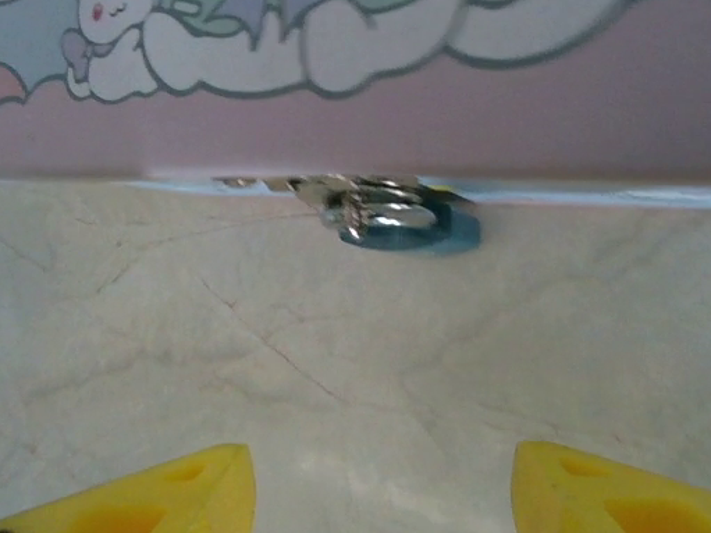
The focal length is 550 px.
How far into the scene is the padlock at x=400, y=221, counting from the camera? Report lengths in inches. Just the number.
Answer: 4.0
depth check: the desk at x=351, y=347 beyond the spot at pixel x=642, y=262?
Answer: yes
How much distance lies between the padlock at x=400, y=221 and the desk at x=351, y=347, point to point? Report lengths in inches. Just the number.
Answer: 2.1
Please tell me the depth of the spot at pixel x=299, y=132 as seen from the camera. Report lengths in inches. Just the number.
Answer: 2.4
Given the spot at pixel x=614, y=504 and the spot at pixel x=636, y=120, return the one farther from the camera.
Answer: spot at pixel x=614, y=504
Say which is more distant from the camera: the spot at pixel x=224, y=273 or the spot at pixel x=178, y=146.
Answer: spot at pixel x=224, y=273
